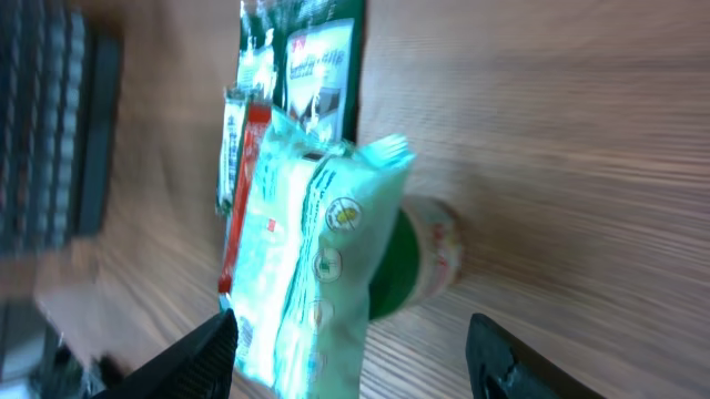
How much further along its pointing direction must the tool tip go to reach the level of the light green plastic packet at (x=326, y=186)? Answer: 4.1 cm.
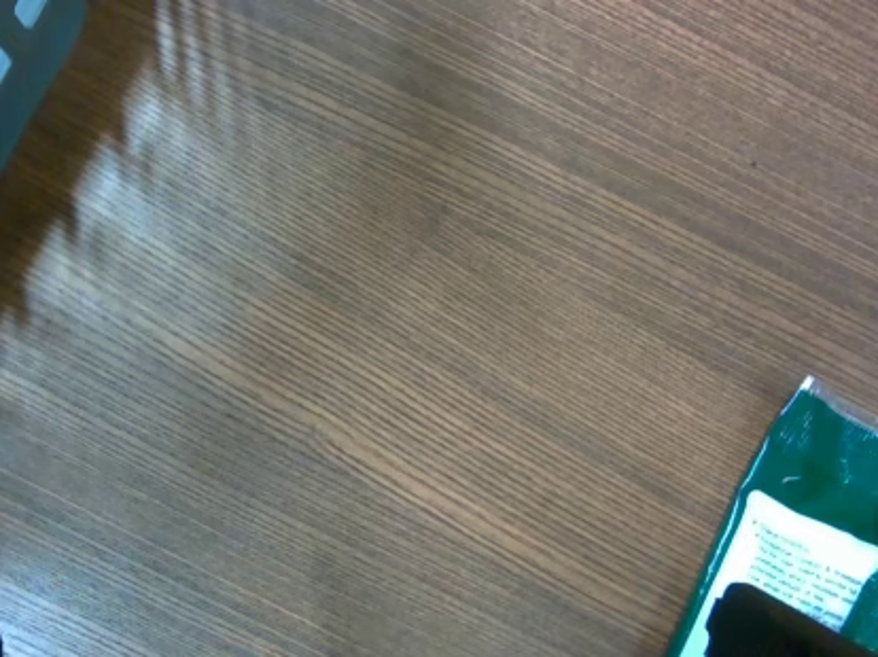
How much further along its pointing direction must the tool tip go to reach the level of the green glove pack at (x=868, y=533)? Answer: 12.9 cm.
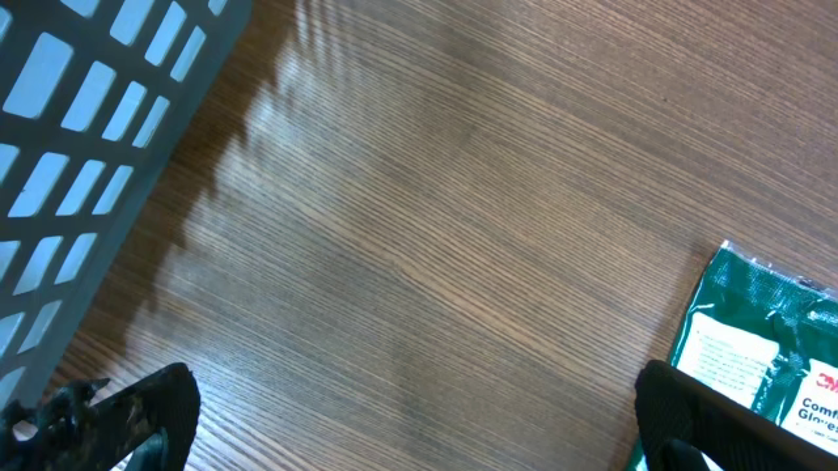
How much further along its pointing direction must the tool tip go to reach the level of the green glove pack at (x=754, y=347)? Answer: 12.4 cm.
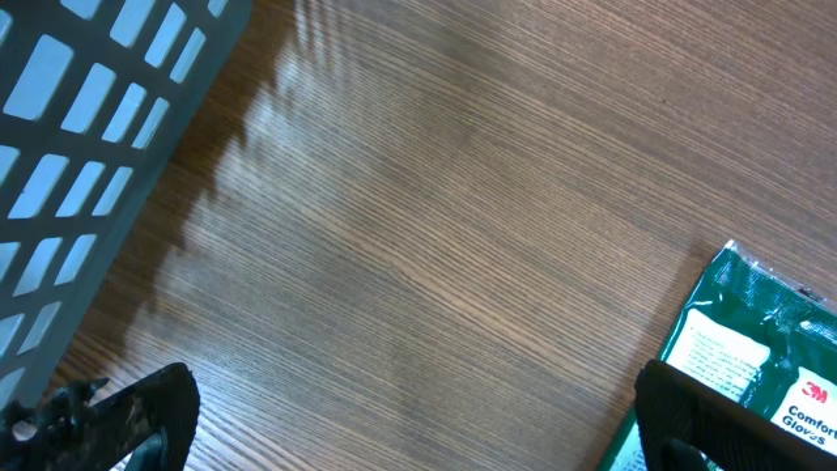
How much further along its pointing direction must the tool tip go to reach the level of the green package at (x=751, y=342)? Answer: 12.8 cm.
